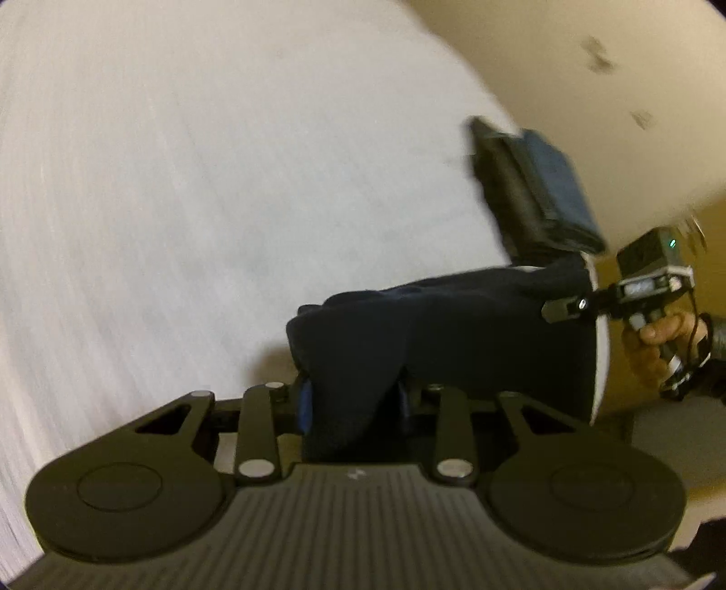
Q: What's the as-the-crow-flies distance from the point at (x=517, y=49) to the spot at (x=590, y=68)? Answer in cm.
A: Just about 37.2 centimetres.
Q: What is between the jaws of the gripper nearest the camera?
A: Dark, folded fabric
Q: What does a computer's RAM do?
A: It temporarily holds the data and programs the computer is currently using so they can be accessed quickly.
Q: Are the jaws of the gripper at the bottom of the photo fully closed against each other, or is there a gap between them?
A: There is a gap between them
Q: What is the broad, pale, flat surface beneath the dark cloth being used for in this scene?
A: It is being used as a surface to lay things on.
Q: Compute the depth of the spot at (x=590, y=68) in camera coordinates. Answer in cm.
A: Looks like 99.9 centimetres.
